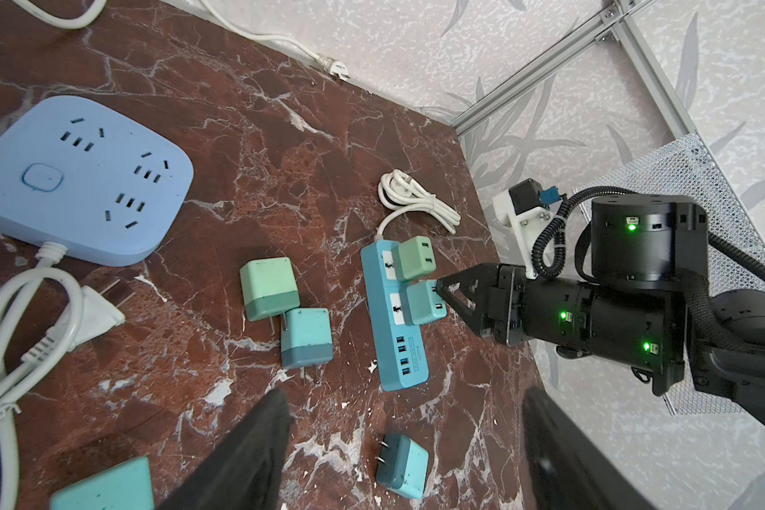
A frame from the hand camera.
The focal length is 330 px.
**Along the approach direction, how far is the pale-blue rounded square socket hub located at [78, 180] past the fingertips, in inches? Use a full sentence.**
In the pointing direction, the distance still to close between the jaws and the pale-blue rounded square socket hub located at [78, 180] is 6 inches.

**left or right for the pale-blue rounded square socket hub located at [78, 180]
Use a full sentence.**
The side of the gripper that the pale-blue rounded square socket hub located at [78, 180] is on is the left.

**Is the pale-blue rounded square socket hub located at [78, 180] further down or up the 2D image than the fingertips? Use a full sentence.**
The pale-blue rounded square socket hub located at [78, 180] is further up in the 2D image.

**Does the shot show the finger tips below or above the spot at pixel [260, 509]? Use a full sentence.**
In the shot, the finger tips are above the spot at pixel [260, 509].

